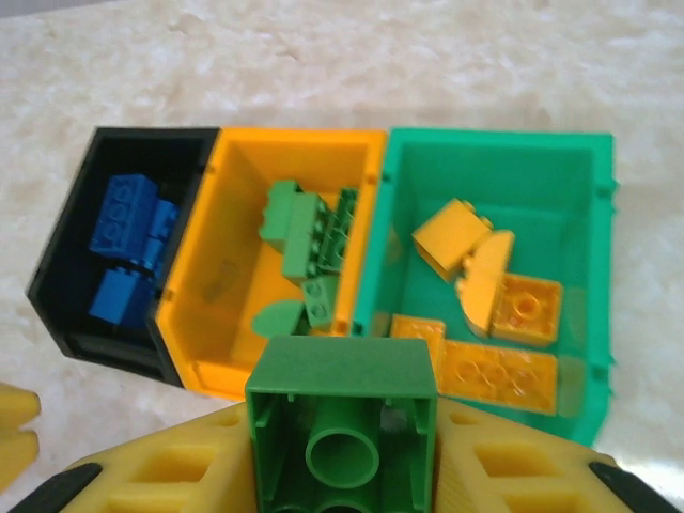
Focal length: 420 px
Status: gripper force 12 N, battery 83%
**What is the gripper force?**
12 N

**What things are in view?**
Three bins, toy bricks, yellow gripper jaws, a mottled pale surface

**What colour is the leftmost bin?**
The leftmost bin is black.

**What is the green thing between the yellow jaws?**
It is a green toy building brick, with its hollow side facing the camera.

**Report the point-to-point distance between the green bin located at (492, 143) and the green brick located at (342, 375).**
0.197 m.

